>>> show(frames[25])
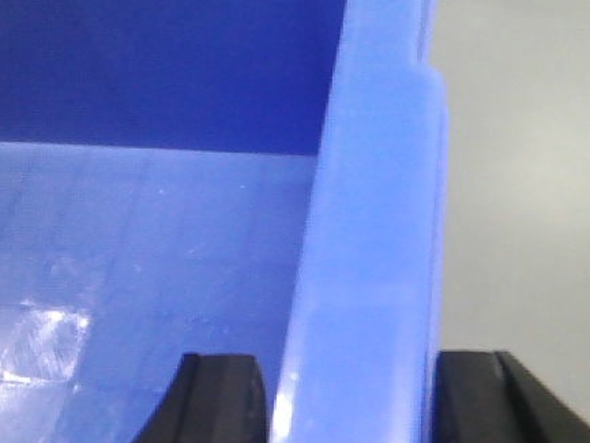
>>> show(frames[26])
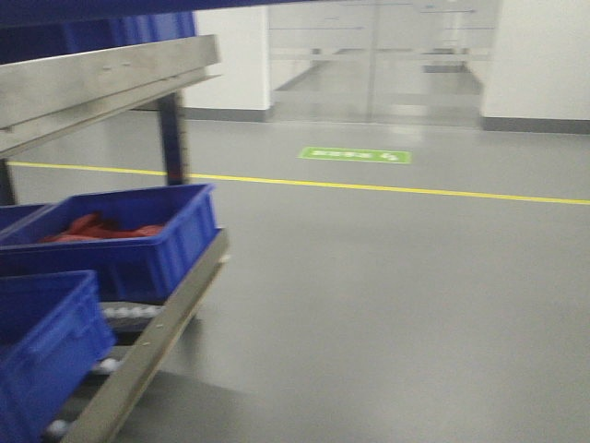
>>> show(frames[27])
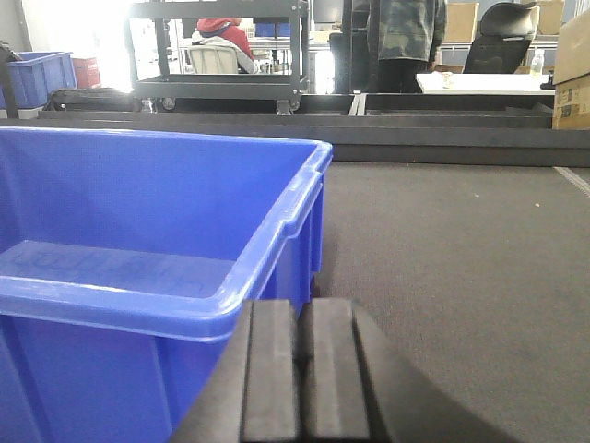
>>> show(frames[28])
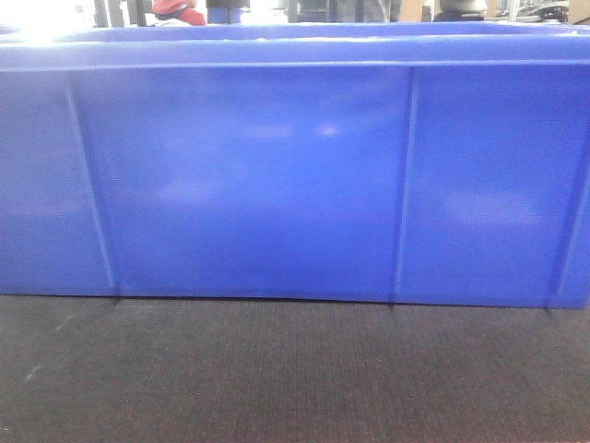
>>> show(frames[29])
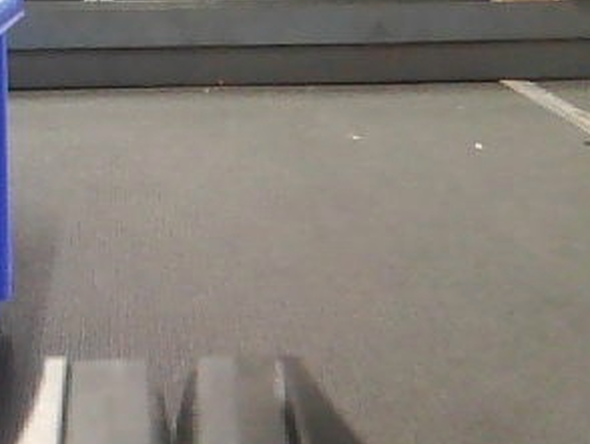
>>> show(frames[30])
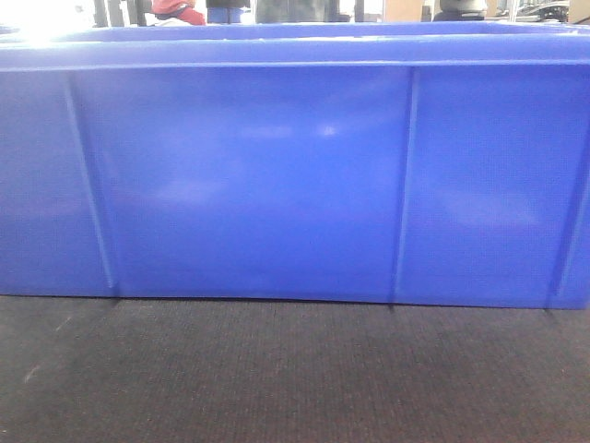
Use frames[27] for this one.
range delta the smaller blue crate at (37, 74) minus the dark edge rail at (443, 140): 0.550 meters
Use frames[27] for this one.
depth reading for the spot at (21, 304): 0.247 meters
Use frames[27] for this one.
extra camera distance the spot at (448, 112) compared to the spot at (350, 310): 1.634 meters
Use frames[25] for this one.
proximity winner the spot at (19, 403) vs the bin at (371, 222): The bin at (371, 222)
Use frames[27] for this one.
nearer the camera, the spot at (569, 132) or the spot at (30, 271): The spot at (30, 271)
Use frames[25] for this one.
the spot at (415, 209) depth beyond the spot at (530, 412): 0.023 meters
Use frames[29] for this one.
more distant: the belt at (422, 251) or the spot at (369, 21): The spot at (369, 21)
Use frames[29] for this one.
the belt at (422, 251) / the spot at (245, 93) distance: 0.424 meters
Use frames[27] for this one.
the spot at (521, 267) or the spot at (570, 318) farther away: The spot at (521, 267)
